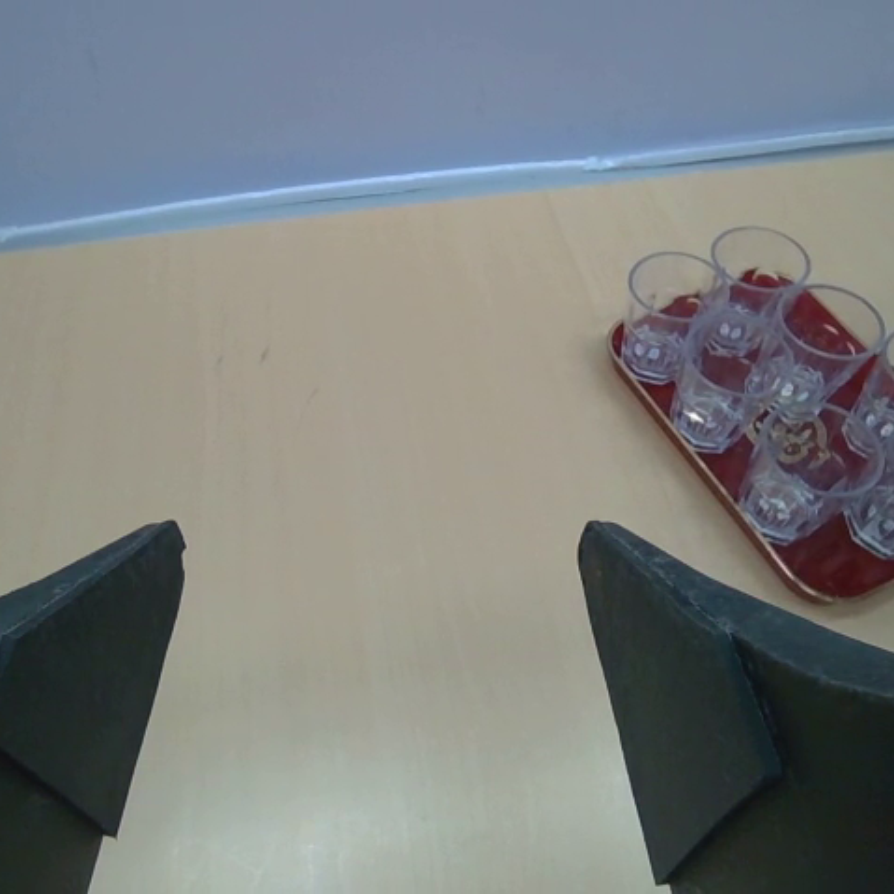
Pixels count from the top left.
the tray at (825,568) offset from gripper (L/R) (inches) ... right: 10
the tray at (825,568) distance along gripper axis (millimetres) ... 135
